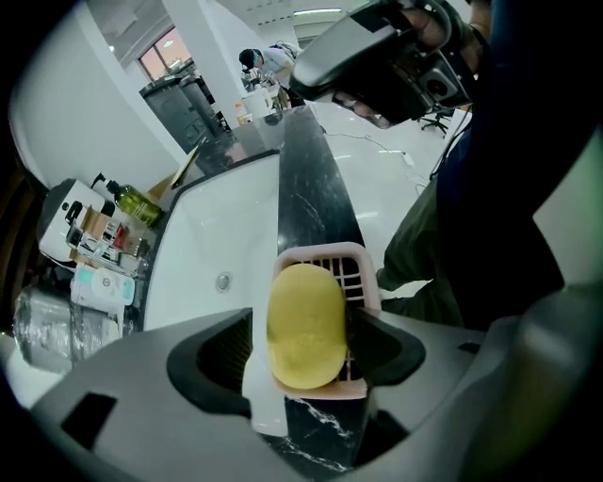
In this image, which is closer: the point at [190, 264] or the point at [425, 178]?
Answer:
point at [190, 264]
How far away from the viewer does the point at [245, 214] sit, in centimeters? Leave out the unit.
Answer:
35.5
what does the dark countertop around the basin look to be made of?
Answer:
It looks like polished black marble or a similar stone with white veins.
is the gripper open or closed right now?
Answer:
Partly open, jaws apart
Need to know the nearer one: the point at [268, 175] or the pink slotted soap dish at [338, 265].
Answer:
pink slotted soap dish at [338, 265]
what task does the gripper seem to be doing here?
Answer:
Handling a yellow soap bar at a soap dish
